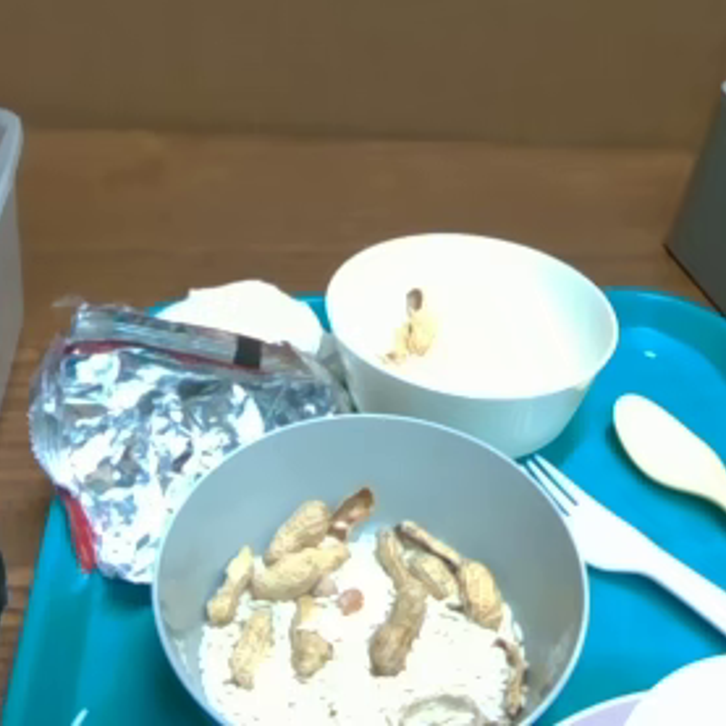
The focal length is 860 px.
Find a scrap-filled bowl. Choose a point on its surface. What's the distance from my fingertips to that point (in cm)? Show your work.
Where the fingertips would meet: pixel (399, 558), depth: about 9.5 cm
Scrap-filled bowl: pixel (444, 486), depth: about 28.5 cm
Forward = object depth - fingertip depth = 28.5 - 9.5 = 19.0 cm
Right of the fingertips: about 1.3 cm
Down from the fingertips: about 4.3 cm
Total distance = sqrt(forward^2 + right^2 + down^2) = sqrt(19.0^2 + 1.3^2 + 4.3^2) = 19.5 cm
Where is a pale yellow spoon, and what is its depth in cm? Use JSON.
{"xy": [664, 449], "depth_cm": 34.0}
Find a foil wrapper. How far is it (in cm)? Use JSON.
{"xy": [158, 394], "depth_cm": 29.0}
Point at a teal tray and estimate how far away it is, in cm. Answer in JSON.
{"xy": [95, 669], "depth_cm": 25.1}
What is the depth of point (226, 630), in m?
0.254
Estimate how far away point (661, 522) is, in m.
0.321
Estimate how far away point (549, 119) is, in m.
0.632
